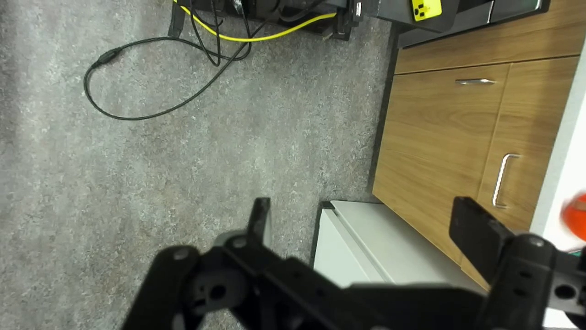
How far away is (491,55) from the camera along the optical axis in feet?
2.38

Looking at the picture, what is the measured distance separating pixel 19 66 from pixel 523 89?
1.55 metres

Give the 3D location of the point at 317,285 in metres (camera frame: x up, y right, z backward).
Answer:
(-0.031, 0.006, -0.087)

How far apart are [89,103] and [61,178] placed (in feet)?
1.08

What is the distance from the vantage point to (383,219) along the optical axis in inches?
51.56

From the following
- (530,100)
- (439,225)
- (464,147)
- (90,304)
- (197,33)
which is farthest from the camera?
(90,304)

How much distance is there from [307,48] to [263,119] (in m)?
0.33

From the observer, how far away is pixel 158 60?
1267 mm

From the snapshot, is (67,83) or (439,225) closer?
(439,225)

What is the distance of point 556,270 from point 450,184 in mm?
811

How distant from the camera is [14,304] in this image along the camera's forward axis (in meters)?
1.43

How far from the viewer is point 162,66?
1275 millimetres

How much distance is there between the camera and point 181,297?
3.56 inches

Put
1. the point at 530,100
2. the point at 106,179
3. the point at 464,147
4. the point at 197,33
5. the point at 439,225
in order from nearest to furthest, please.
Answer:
the point at 530,100 → the point at 464,147 → the point at 439,225 → the point at 197,33 → the point at 106,179

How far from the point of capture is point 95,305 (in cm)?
148.5

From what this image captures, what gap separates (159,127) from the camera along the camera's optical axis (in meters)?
1.33

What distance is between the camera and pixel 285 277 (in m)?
0.09

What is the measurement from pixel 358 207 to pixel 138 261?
0.99 m

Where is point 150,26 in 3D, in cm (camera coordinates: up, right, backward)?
(51.2, -52.8, -123.7)

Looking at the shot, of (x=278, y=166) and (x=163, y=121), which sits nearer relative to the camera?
(x=163, y=121)

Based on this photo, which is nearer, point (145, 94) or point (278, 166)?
point (145, 94)

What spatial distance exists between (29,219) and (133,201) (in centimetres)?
40.3

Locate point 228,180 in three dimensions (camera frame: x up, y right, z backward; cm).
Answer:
(-6.3, -27.8, -143.4)
